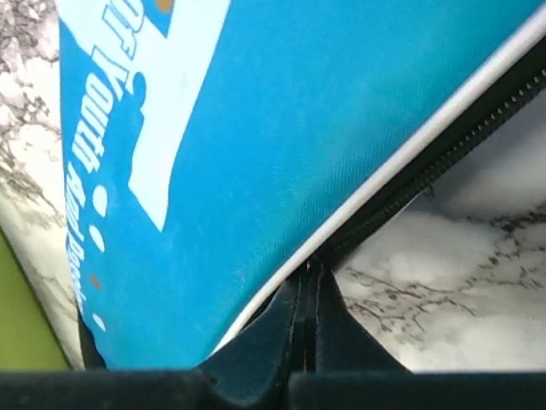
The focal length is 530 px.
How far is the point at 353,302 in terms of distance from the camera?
19.7 centimetres

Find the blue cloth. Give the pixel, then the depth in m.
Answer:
(345, 59), 0.109 m

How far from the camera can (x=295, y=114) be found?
12.3 cm

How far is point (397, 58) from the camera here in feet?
0.331

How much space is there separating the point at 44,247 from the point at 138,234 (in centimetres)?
27.7

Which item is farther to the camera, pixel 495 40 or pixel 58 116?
pixel 58 116

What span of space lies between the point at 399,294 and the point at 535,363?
48 millimetres

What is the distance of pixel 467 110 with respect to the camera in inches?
3.86

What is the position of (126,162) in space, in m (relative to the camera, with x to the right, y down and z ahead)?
(-0.050, -0.015, 0.188)

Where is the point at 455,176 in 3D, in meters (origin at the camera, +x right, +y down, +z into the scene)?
(0.051, -0.008, 0.142)

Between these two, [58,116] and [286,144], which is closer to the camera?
[286,144]

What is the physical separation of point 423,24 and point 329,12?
2.2 centimetres

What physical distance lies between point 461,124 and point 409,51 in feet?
0.059

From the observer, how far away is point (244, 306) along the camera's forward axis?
15.8cm

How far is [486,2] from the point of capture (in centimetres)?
8.7

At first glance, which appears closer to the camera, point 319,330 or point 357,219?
point 319,330

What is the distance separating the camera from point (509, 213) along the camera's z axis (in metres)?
0.134

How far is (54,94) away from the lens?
304 mm
